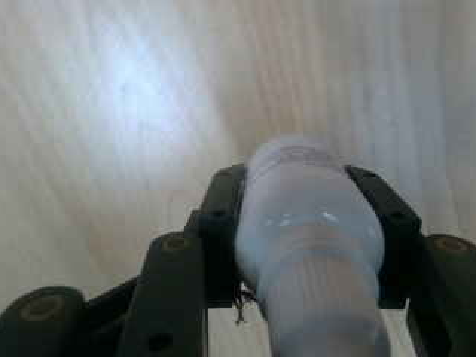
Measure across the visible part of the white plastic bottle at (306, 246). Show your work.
Actual span ≈ 3.3 cm
Endpoints: (235, 250), (382, 242)
Span in pixels = √((382 − 235)² + (250 − 242)²) = 147 px
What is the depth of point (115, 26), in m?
0.108
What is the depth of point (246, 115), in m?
0.122
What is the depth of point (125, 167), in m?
0.127
